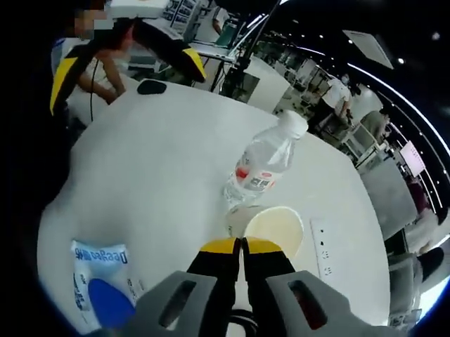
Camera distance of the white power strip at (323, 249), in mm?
279 mm
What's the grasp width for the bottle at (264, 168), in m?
0.060 m
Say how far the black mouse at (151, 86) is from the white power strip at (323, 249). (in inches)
27.4 in
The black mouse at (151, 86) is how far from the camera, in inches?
14.9 in
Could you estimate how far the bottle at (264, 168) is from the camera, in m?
0.182 m
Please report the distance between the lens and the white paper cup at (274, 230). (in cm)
12.5 cm
